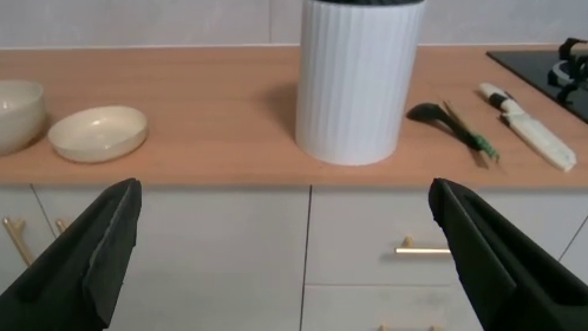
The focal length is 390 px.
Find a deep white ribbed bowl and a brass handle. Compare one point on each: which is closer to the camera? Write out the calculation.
Deep white ribbed bowl: at (359, 43), depth ~ 39.5 cm
Brass handle: at (15, 226), depth ~ 55.6 cm
Compare the depths: 39.5 < 55.6
Answer: deep white ribbed bowl
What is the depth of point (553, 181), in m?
0.47
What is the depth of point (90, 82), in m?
0.73
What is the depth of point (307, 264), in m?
0.59
